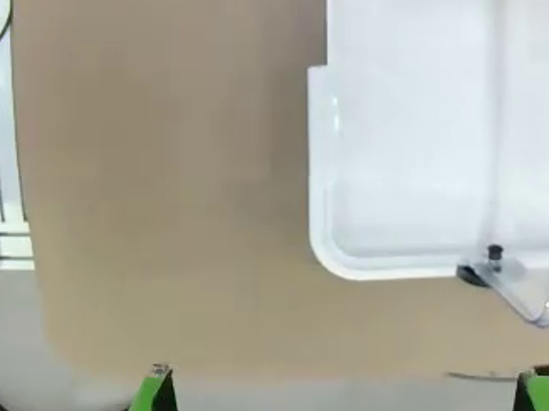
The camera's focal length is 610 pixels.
Is pixel (126, 34) less than 50 inches out from the lens? Yes or no? -> Yes
Let me know the depth of pixel (192, 10). -> That's 19.0 inches.
Work out how far pixel (126, 34) is from pixel (417, 124). -> Roughly 10.0 inches in a straight line.
What depth would a depth sensor at the camera report for pixel (291, 128)? -> Looks like 20.0 inches.
